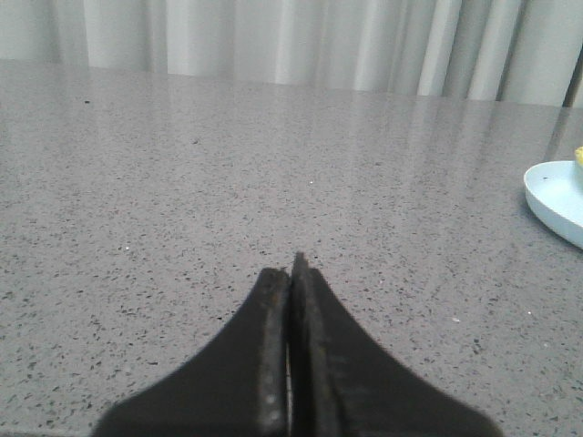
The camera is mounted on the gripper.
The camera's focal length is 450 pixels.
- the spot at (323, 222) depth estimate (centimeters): 32
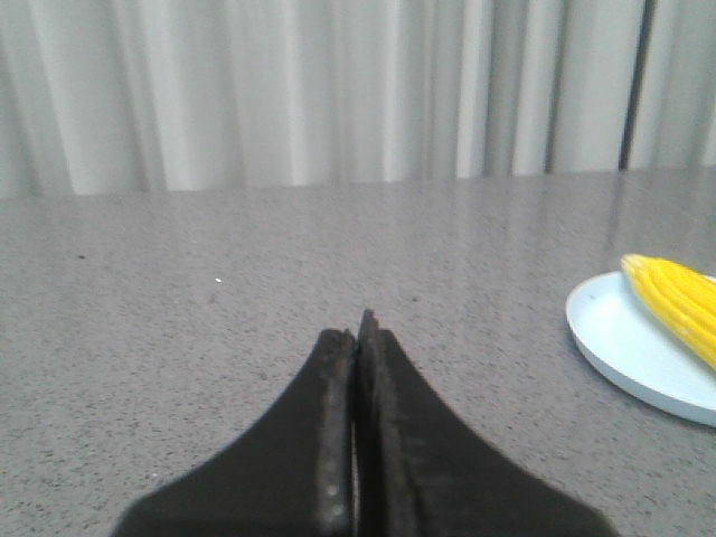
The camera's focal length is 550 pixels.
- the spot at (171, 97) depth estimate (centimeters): 72
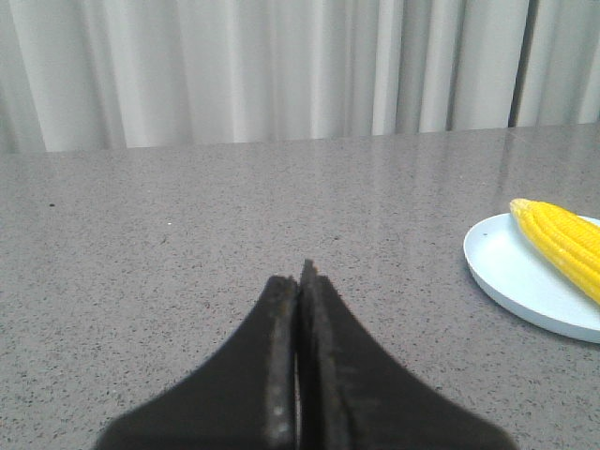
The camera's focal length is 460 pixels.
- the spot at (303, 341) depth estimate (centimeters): 11
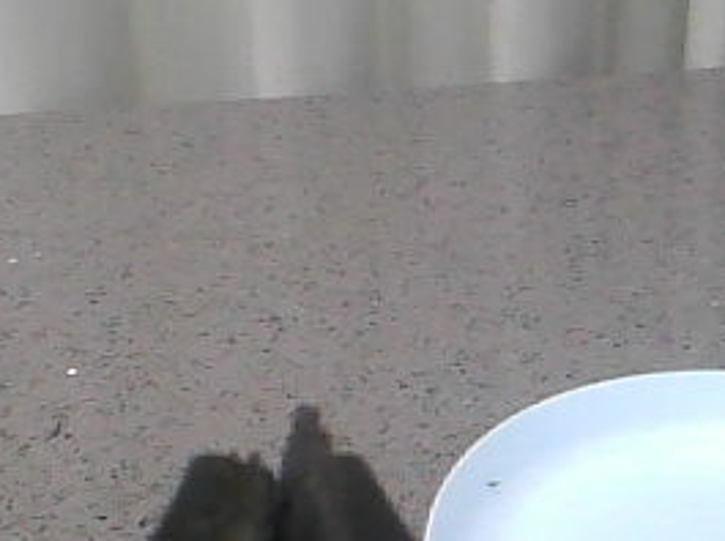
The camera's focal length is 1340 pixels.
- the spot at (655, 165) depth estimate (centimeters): 64
